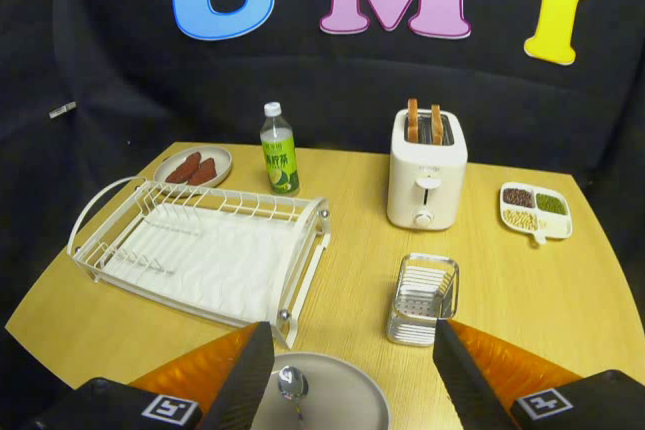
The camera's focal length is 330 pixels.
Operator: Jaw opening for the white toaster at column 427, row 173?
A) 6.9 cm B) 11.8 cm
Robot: B
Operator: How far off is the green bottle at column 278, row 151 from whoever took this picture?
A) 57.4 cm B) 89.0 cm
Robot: A
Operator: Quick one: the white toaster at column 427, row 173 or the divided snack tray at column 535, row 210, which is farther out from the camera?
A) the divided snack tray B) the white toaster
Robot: A
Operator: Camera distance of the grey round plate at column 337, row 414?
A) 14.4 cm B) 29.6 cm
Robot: B
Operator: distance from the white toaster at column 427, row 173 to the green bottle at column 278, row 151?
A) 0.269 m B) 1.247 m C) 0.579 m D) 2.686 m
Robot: A
